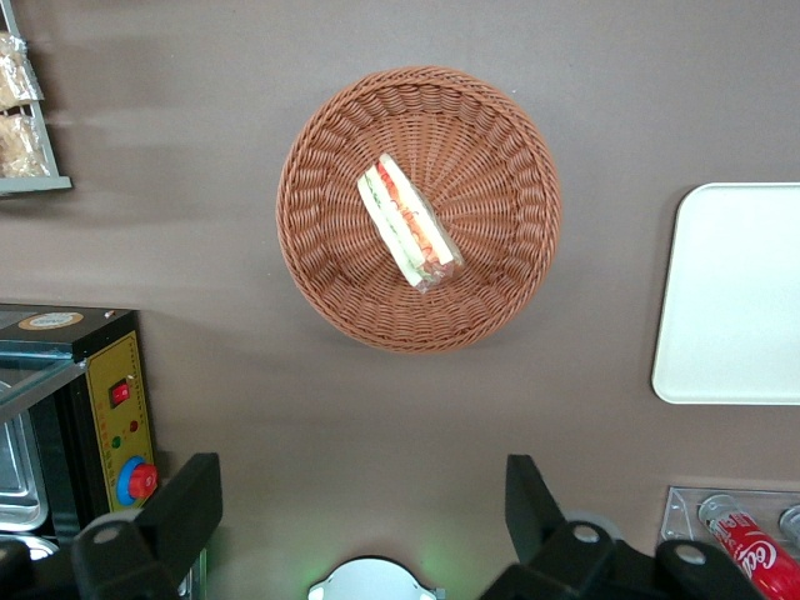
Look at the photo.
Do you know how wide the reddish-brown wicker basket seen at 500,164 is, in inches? 11.4 in
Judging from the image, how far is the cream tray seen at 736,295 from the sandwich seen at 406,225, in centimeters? 40.5 cm
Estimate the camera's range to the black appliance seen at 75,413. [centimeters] 49.2 cm
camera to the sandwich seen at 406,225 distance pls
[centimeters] 45.9 cm
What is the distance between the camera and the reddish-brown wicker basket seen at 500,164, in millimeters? 519 mm
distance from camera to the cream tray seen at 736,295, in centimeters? 56.3 cm
